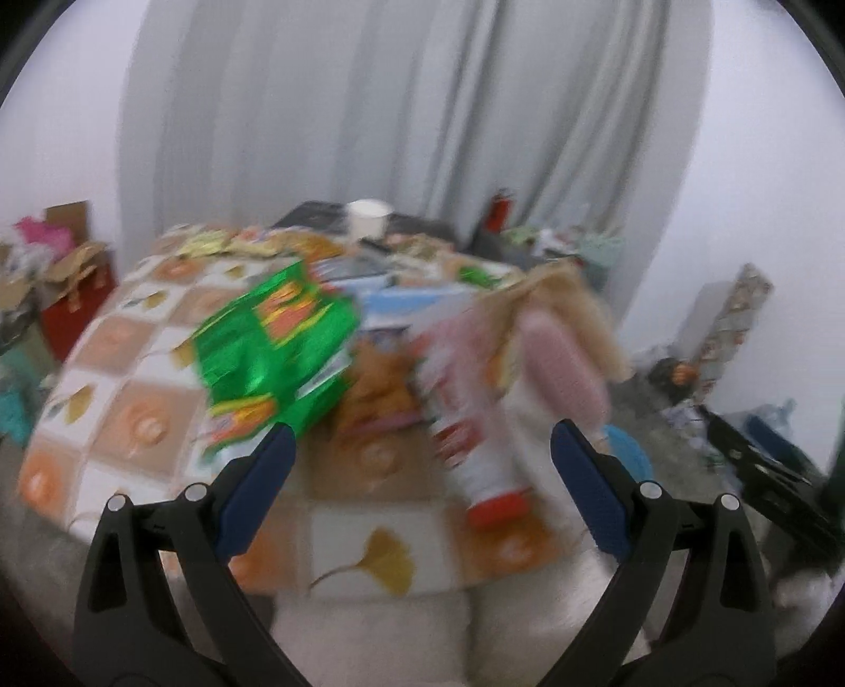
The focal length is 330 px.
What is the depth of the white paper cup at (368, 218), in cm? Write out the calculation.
Actual size ≈ 7.3 cm
Edges: (347, 221), (389, 216)
Size in pixels = √((389 − 347)² + (221 − 216)²) = 42 px
Distance from the camera = focal length × actual size ÷ size in pixels = 330 × 7.3 ÷ 42 = 57.4 cm
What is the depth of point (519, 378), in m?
0.206
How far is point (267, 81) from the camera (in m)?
0.824
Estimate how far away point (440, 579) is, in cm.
17.5
